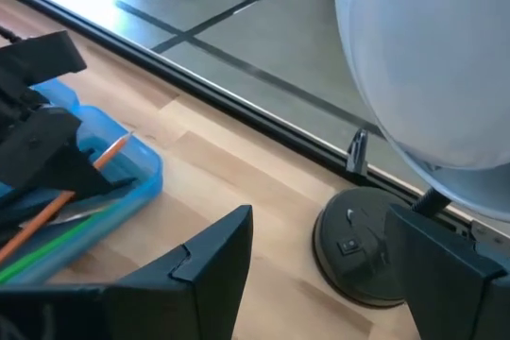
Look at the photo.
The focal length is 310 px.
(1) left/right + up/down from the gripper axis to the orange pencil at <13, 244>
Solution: Left by 25.4 cm and down by 9.7 cm.
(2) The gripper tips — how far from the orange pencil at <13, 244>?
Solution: 30.0 cm.
